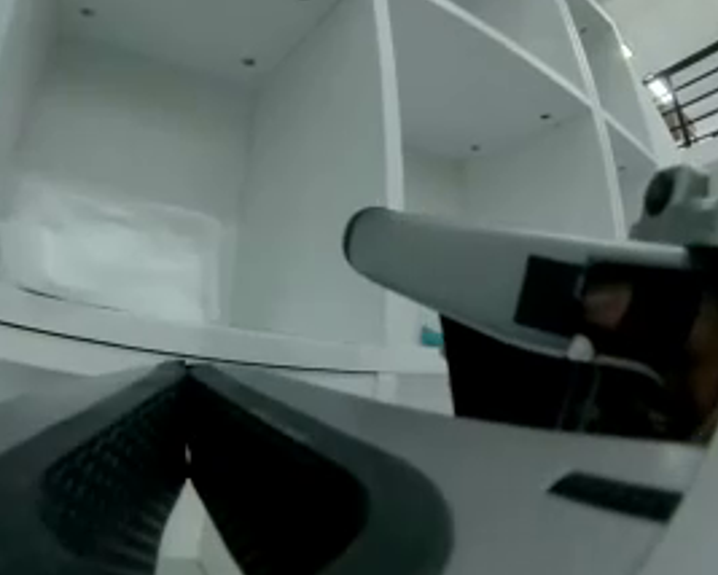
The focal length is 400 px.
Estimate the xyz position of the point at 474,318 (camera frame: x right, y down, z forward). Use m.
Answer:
(0.034, 0.010, 0.131)

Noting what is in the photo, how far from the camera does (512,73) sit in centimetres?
47.3

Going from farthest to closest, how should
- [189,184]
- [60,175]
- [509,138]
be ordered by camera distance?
[509,138] → [189,184] → [60,175]

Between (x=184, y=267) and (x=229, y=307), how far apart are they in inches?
10.46

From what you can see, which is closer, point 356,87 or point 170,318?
point 170,318

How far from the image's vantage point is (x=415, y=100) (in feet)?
1.748

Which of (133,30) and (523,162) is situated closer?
(133,30)

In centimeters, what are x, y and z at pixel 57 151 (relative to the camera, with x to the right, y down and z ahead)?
(-31.1, -13.1, 33.0)

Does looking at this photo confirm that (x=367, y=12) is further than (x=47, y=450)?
Yes

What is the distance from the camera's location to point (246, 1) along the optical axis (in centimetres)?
32.3

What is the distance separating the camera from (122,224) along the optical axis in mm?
179

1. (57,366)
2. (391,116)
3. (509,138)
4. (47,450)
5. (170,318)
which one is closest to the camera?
(47,450)

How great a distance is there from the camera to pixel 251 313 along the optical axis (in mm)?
418

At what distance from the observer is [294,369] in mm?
229

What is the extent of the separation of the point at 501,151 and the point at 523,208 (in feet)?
0.331

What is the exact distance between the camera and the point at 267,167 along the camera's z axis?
42.9cm

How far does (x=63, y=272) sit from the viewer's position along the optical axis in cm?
15.5

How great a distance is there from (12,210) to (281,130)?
0.305 m

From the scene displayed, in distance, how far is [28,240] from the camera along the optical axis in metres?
0.146

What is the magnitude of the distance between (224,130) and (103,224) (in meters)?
0.332

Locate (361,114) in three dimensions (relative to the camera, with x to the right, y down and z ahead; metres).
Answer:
(0.008, -0.131, 0.306)

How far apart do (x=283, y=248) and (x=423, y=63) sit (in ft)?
0.903

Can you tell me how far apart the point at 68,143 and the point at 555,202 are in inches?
25.45
